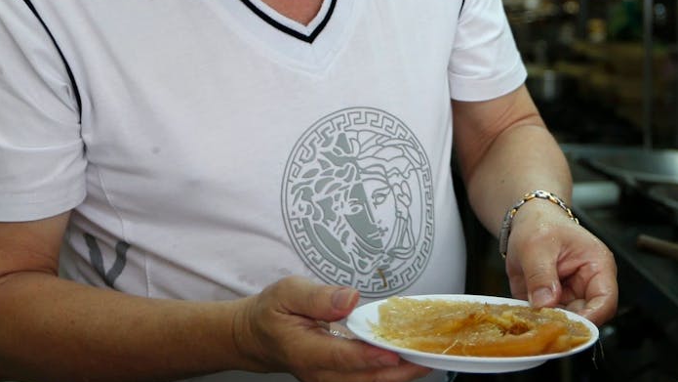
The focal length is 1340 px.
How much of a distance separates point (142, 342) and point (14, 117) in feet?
0.85

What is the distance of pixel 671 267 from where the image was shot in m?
2.21

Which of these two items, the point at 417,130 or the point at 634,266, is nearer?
the point at 417,130

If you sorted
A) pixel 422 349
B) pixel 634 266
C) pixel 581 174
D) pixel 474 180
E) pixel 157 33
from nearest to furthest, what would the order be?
pixel 422 349 → pixel 157 33 → pixel 474 180 → pixel 634 266 → pixel 581 174

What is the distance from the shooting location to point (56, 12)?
1396mm

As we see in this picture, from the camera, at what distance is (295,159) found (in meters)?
1.45

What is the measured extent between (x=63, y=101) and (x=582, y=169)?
195 centimetres

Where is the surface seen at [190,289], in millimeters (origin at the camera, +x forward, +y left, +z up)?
(1480, 158, -106)

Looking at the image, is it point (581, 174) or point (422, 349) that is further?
point (581, 174)

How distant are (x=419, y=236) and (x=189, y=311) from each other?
333 mm

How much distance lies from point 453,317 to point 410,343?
4.5 inches

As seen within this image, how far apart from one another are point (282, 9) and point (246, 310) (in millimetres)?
389

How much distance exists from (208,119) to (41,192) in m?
0.18

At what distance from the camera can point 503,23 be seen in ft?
5.61

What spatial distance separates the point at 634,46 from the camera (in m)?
4.44

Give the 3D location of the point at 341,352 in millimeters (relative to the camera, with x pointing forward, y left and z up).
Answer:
(1186, -3, -140)

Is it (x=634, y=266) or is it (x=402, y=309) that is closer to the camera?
(x=402, y=309)

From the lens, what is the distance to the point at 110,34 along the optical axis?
1.41 m

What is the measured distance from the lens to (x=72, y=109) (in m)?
1.42

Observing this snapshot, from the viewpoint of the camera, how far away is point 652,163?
2.95m

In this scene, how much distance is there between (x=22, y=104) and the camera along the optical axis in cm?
138

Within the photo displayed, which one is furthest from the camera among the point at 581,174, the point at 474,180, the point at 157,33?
the point at 581,174

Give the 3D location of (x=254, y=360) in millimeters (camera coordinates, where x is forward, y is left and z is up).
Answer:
(1272, 78, -156)
